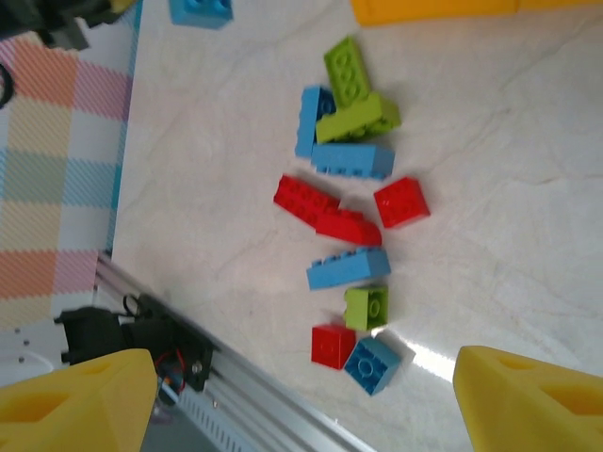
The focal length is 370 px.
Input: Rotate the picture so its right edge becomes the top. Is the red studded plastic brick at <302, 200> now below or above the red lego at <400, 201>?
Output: Below.
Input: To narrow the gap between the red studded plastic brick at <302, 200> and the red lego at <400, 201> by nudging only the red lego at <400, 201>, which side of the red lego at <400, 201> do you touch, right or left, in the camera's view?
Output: Right.
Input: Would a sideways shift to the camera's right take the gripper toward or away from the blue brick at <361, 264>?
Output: Toward.
